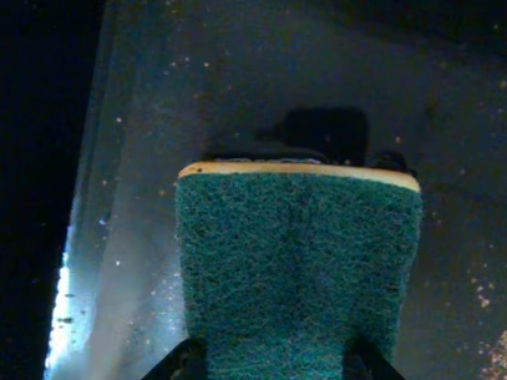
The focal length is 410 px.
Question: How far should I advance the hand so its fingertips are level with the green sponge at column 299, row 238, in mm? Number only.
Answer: 6

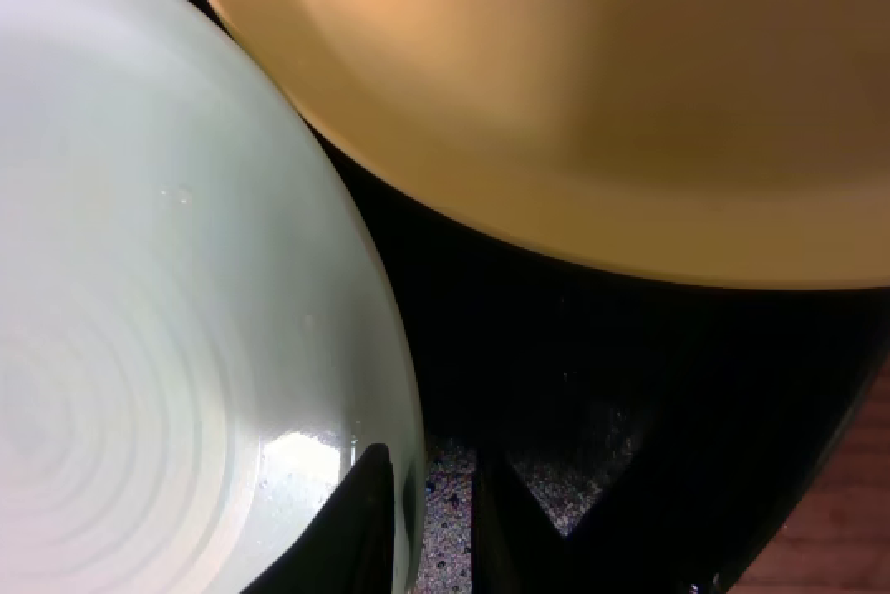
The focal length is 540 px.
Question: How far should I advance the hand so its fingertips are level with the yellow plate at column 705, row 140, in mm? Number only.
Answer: 19

